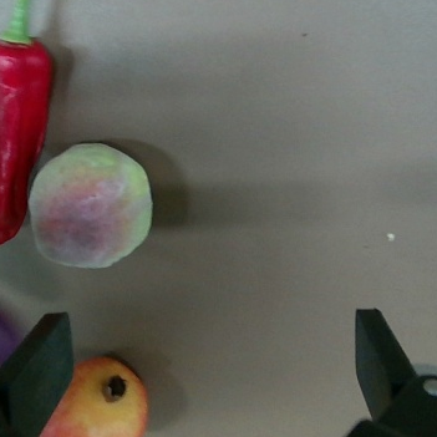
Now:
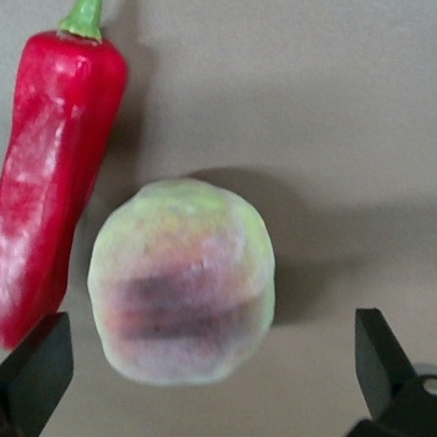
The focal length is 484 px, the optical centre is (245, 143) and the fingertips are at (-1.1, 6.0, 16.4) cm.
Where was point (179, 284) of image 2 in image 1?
[80, 207]
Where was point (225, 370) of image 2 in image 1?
[106, 259]
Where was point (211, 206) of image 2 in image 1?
[107, 162]
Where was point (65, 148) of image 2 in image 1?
[14, 118]
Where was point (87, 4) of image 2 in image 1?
[16, 22]
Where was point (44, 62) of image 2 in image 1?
out of view
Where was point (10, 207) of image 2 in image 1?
out of view
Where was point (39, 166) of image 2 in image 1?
out of view
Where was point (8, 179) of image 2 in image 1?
out of view
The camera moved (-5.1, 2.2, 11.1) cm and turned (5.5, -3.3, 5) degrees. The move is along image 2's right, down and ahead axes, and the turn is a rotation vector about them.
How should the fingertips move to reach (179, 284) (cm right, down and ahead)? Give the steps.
In image 1: (80, 207)
Lens distortion: small
With the camera's turn undone = (80, 207) rotated by (-5.5, 3.3, -5) degrees = (116, 266)
Disparity in x = 116 - 179 = -63 px
Pixels from centre = 116 - 245 = -129 px
Depth = (focal length × move right - pixels from centre × move ahead) / disparity = (484 × (-5.1) - (-129) × 11.1) / (-63) = (-2468.4 - (-1431.9)) / (-63) = -1036.5 / (-63) = 16.5 cm
Right of the camera = (x - centre x) × depth / focal length = (179 - 245) × 16.5 / 484 = -2.2 cm
Down from the camera = (y - centre y) × depth / focal length = (284 - 143) × 16.5 / 484 = 4.8 cm
From the fingertips = (right, down, depth) - fingertips = (-2.2, 4.8, 16.5) - (-1.1, 6.0, 16.4) = (-1.1, -1.2, 0.1) cm
Would closing now pinch that exact spot? maybe
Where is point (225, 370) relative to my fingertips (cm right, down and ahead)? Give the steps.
In image 1: (106, 259)
Lens distortion: small
With the camera's turn undone = (106, 259) rotated by (-5.5, 3.3, -5) degrees = (145, 318)
Disparity in x = 145 - 225 = -80 px
Pixels from centre = 145 - 245 = -100 px
Depth = (focal length × move right - pixels from centre × move ahead) / disparity = (484 × (-5.1) - (-100) × 11.1) / (-80) = (-2468.4 - (-1110)) / (-80) = -1358.4 / (-80) = 17.0 cm
Right of the camera = (x - centre x) × depth / focal length = (225 - 245) × 17.0 / 484 = -0.7 cm
Down from the camera = (y - centre y) × depth / focal length = (370 - 143) × 17.0 / 484 = 8.0 cm
From the fingertips = (right, down, depth) - fingertips = (-0.7, 8.0, 17.0) - (-1.1, 6.0, 16.4) = (0.4, 2.0, 0.6) cm
Would closing now pinch that exact spot? no
